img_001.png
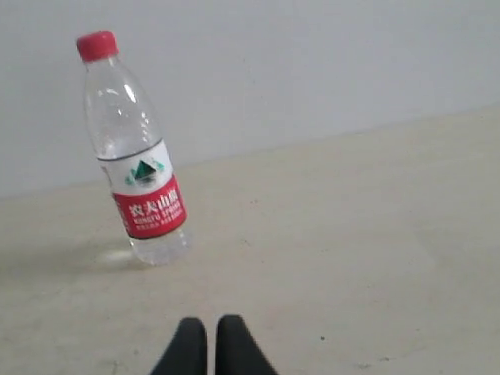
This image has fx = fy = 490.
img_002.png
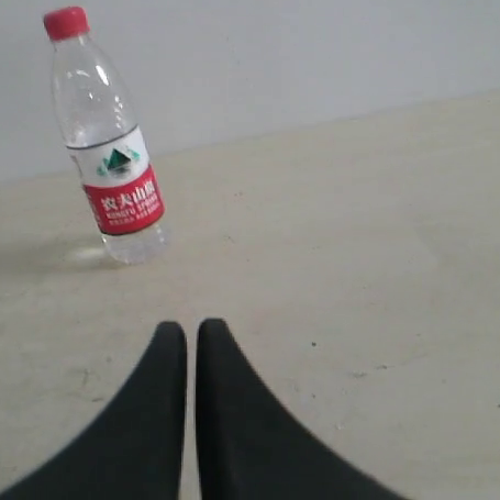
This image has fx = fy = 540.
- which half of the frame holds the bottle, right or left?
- left
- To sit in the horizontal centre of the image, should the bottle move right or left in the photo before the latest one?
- right
